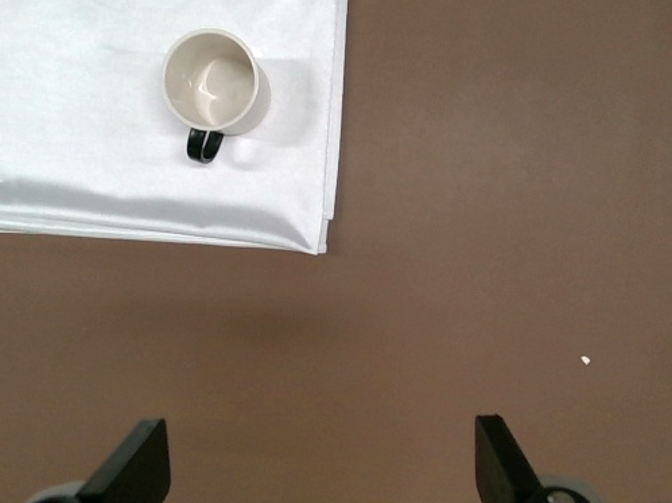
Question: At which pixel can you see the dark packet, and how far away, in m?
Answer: not in view

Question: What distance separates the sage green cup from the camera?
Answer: can't see any sage green cup

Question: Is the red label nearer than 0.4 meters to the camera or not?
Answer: no red label visible

